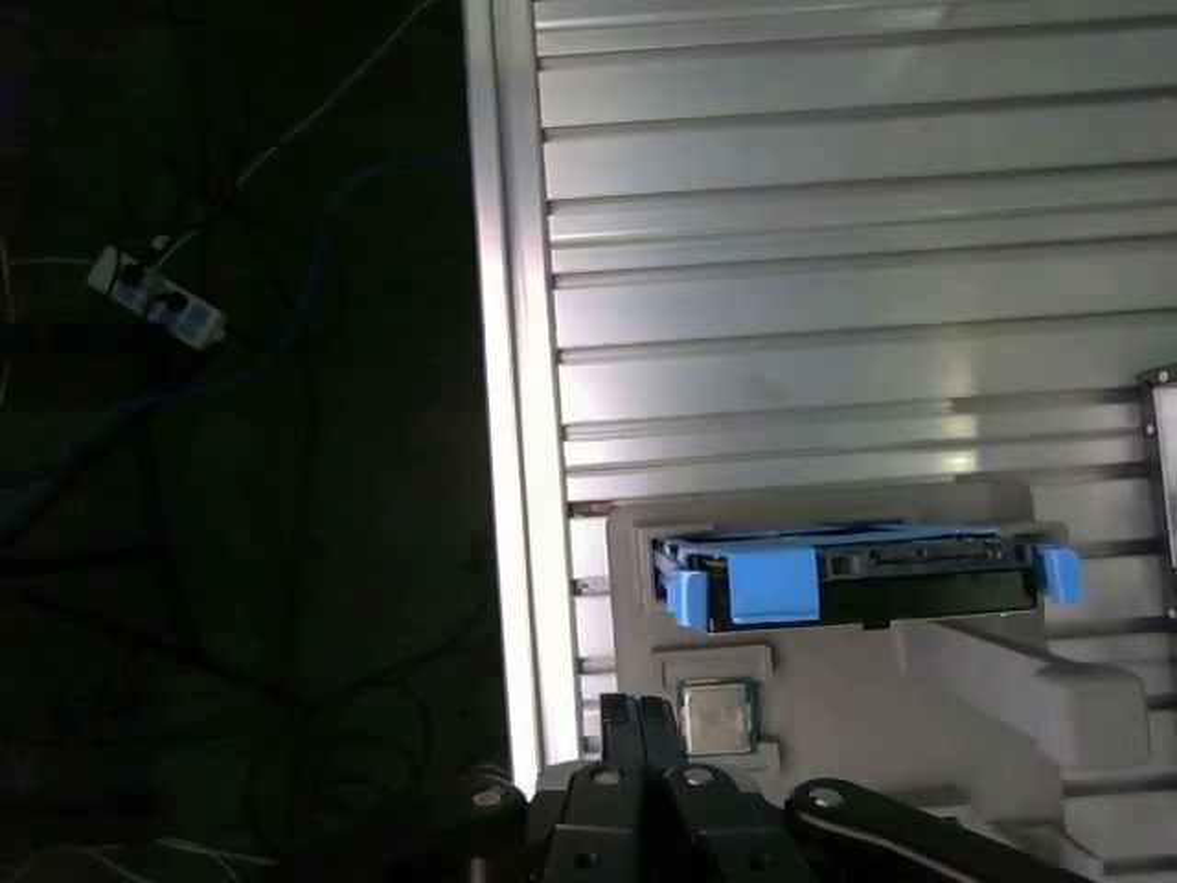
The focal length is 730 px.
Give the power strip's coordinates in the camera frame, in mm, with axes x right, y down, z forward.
(-759, -280, 1158)

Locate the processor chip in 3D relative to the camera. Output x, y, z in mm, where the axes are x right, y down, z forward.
(62, 123, 347)

